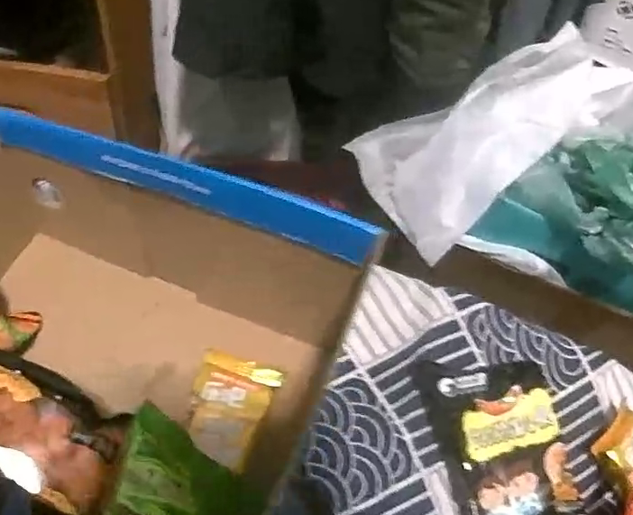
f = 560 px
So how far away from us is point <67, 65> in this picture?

About 776 millimetres.

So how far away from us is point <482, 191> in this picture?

About 440 millimetres.

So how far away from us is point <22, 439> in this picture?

About 209 millimetres.

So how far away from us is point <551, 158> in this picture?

About 437 millimetres.

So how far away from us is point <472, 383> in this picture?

About 295 millimetres.

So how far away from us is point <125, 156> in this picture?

About 256 millimetres.

